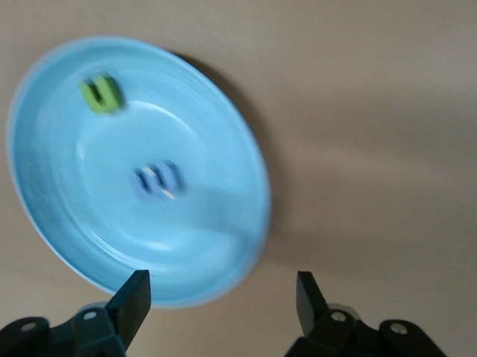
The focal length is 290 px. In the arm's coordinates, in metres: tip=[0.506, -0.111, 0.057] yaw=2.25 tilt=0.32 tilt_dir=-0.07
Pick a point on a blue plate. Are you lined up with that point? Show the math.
Blue plate: pixel (197, 237)
Where the gripper would land: (240, 248)
Error right in the picture ~ -0.036 m
Error up in the picture ~ 0.000 m
Picture right, in the arm's axes = (cos(yaw), sin(yaw)) = (cos(2.25), sin(2.25)) = (-0.628, 0.778)
Picture up, in the arm's axes = (-sin(yaw), cos(yaw)) = (-0.778, -0.628)
Move = error right * picture right + error up * picture up = -0.036 * (-0.628, 0.778) + 0.000 * (-0.778, -0.628) = (0.023, -0.028) m
New position = tip + move = (0.506, -0.111) + (0.023, -0.028) = (0.529, -0.139) m
Distance to move = sqrt(0.023**2 + (-0.028)**2) = 0.036 m
Lined up (within 0.02 m)? 0.036 >= 0.02, so no
